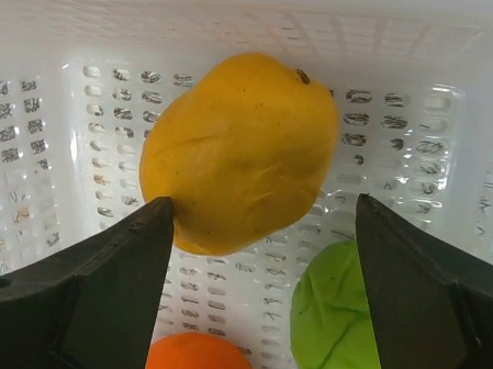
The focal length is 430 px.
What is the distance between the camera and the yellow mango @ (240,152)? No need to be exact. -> 5 inches
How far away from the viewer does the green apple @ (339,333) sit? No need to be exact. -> 6 inches
